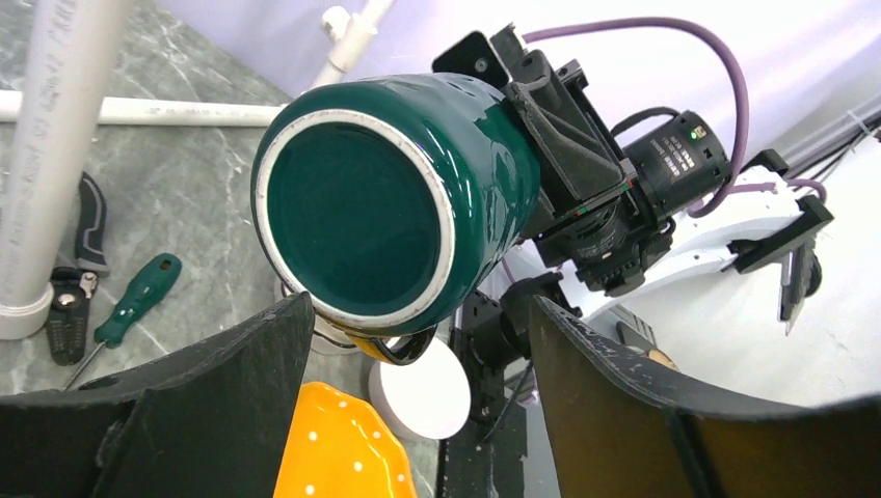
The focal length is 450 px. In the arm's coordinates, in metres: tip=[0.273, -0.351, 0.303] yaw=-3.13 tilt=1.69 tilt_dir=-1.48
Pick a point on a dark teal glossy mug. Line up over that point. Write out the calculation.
Dark teal glossy mug: pixel (396, 173)
Where the gripper would land: (421, 304)
Error right in the image ≈ -0.032 m
Error up in the image ≈ 0.007 m
Image right, in the arm's axes = (cos(yaw), sin(yaw)) = (cos(-3.13), sin(-3.13)) = (-1.000, -0.012)
Image up, in the arm's axes = (-sin(yaw), cos(yaw)) = (0.012, -1.000)
Move = error right × image right + error up × image up = -0.032 × (-1.000, -0.012) + 0.007 × (0.012, -1.000) = (0.032, -0.007) m
Target = tip + move = (0.273, -0.351) + (0.032, -0.007) = (0.305, -0.358) m
Length of the move = √(0.032² + (-0.007)²) = 0.033 m
Lined up before moving (within 0.02 m)? 0.033 ≥ 0.02, so no
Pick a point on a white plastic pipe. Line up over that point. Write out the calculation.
White plastic pipe: pixel (78, 25)
Where the gripper would land: (421, 304)
Error right in the image ≈ -0.137 m
Error up in the image ≈ 0.069 m
Image right, in the arm's axes = (cos(yaw), sin(yaw)) = (cos(-3.13), sin(-3.13)) = (-1.000, -0.012)
Image up, in the arm's axes = (-sin(yaw), cos(yaw)) = (0.012, -1.000)
Move = error right × image right + error up × image up = -0.137 × (-1.000, -0.012) + 0.069 × (0.012, -1.000) = (0.138, -0.067) m
Target = tip + move = (0.273, -0.351) + (0.138, -0.067) = (0.411, -0.418) m
Length of the move = √(0.138² + (-0.067)²) = 0.153 m
Lined up before moving (within 0.02 m)? 0.153 ≥ 0.02, so no
